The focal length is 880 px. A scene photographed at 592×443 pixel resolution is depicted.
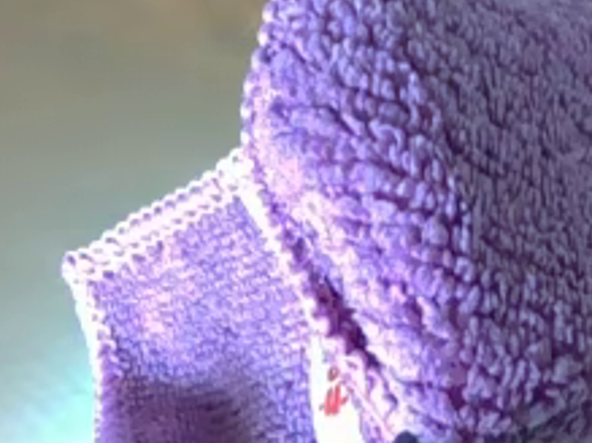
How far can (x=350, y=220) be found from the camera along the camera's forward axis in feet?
0.307

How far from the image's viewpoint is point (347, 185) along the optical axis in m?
0.094

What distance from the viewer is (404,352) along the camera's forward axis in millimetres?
88

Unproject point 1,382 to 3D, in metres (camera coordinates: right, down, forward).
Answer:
(-0.109, 0.061, 0.361)

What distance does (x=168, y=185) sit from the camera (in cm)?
33.8

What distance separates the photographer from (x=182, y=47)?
33.7 cm

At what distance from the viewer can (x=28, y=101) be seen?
0.360 meters

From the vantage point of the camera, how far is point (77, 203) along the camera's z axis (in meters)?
0.351

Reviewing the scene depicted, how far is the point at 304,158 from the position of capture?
0.097 m

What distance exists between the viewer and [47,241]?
1.165ft
